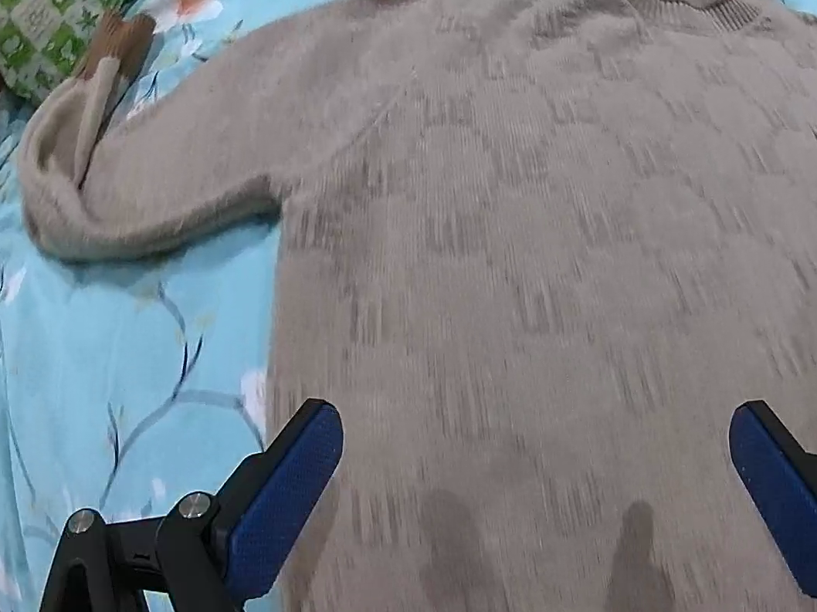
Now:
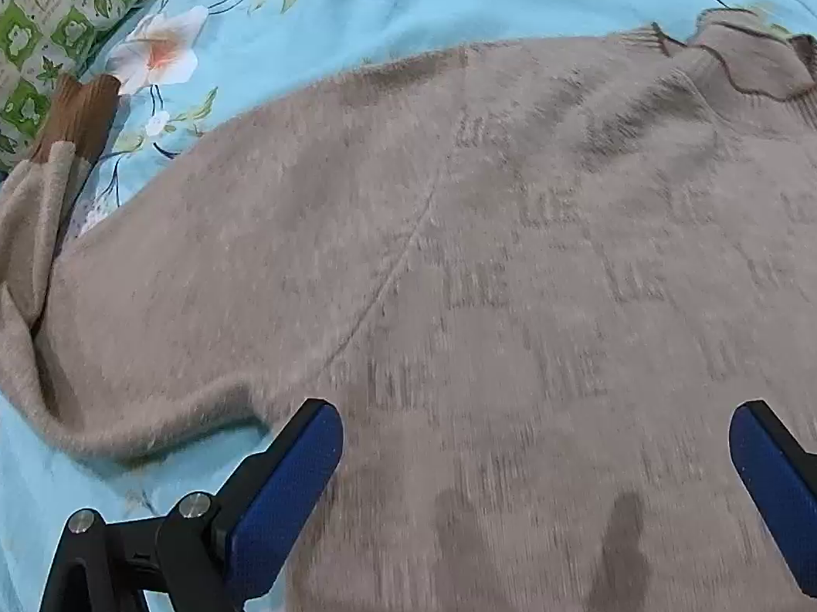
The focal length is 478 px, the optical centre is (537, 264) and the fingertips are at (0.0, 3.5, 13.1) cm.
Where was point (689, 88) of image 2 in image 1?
out of view
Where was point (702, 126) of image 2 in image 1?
[627, 19]
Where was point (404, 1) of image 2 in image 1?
out of view
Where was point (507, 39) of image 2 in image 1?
out of view
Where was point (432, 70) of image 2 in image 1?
out of view
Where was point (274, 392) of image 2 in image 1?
[290, 183]
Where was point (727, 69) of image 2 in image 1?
out of view
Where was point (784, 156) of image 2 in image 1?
[701, 43]
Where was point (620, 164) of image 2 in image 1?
[560, 43]
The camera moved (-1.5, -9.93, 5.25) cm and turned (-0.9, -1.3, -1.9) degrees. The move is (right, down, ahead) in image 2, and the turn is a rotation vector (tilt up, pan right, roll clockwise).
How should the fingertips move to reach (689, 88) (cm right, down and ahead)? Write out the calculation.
In image 1: out of view, so can't triangulate
Estimated depth ≈ 25.4 cm
Right of the camera ≈ 8.8 cm
Down from the camera ≈ -10.2 cm
Offset = (right, down, depth) - fingertips = (8.8, -10.2, 25.4) - (0.0, 3.5, 13.1) = (8.8, -13.7, 12.3) cm
Between the fingers? no
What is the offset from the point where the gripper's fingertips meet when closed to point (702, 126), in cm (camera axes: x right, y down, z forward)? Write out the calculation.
In image 1: (627, 19)
Lens distortion: too large to triangulate
Estimated depth ≈ 24.5 cm
Right of the camera ≈ 9.1 cm
Down from the camera ≈ -7.6 cm
Offset = (right, down, depth) - fingertips = (9.1, -7.6, 24.5) - (0.0, 3.5, 13.1) = (9.1, -11.1, 11.4) cm
Between the fingers? no
